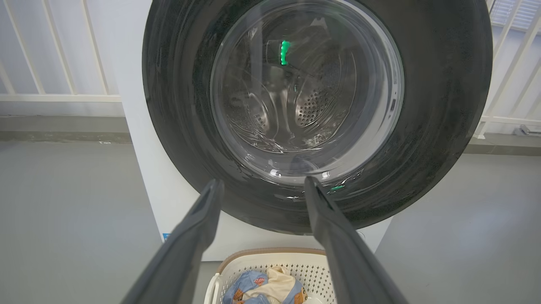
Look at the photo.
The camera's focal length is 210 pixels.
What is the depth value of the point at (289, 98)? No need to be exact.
38 centimetres.
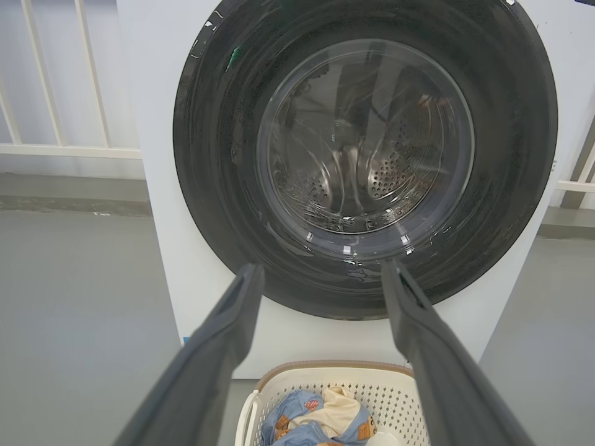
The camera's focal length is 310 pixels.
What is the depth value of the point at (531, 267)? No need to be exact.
95 centimetres.
